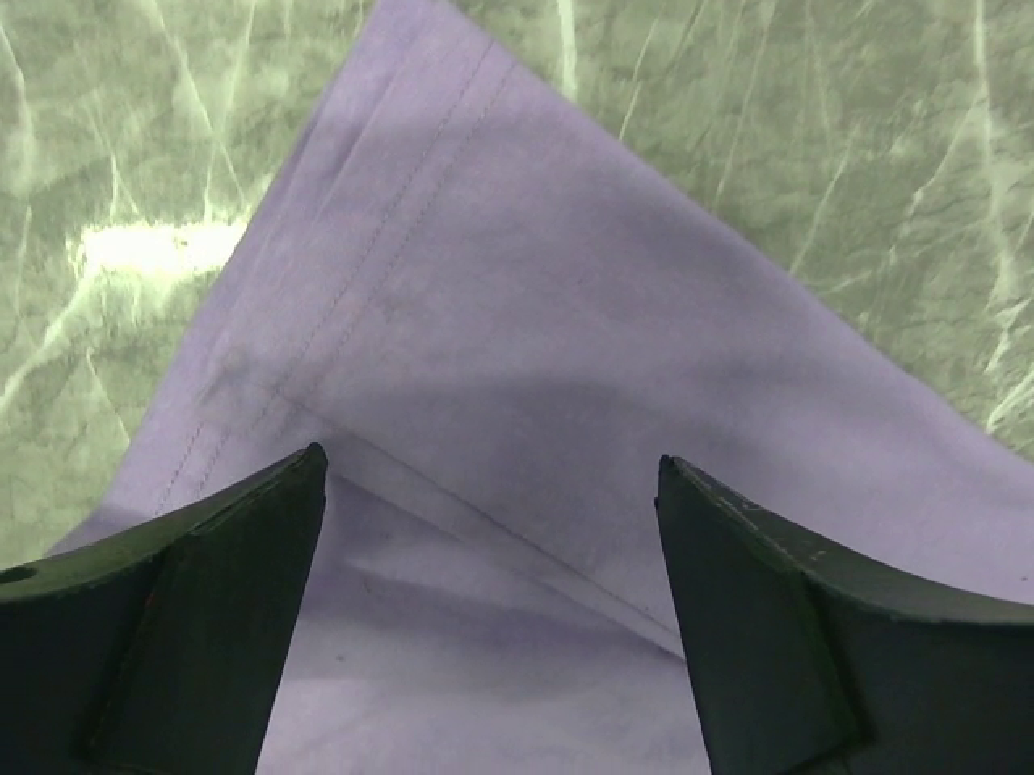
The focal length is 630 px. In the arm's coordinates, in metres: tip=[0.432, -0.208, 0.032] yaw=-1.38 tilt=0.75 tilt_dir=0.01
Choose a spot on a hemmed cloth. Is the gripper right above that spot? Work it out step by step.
Hemmed cloth: pixel (533, 354)
Where the gripper would land: (482, 450)
Error right in the picture: about 0.013 m
Error up in the picture: about 0.025 m
Picture right, in the arm's axes = (cos(yaw), sin(yaw)) = (cos(-1.38), sin(-1.38)) = (0.190, -0.982)
Picture up, in the arm's axes = (-sin(yaw), cos(yaw)) = (0.982, 0.190)
Move = error right * picture right + error up * picture up = 0.013 * (0.190, -0.982) + 0.025 * (0.982, 0.190) = (0.027, -0.008) m
New position = tip + move = (0.432, -0.208) + (0.027, -0.008) = (0.459, -0.216) m
Distance to move = sqrt(0.027^2 + (-0.008)^2) = 0.028 m
Lined up (within 0.02 m)? 0.028 >= 0.02, so no
